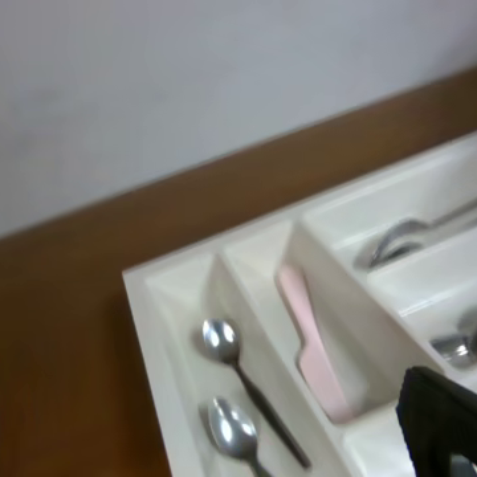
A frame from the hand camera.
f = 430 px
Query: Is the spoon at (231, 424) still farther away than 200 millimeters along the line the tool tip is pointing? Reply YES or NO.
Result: NO
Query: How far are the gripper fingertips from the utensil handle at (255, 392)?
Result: 251 millimeters
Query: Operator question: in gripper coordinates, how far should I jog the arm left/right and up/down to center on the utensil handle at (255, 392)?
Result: 43 millimeters to the right, 177 millimeters down
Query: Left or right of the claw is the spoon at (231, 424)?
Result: right
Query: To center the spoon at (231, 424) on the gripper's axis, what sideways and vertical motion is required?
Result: 22 millimeters to the right, 171 millimeters down
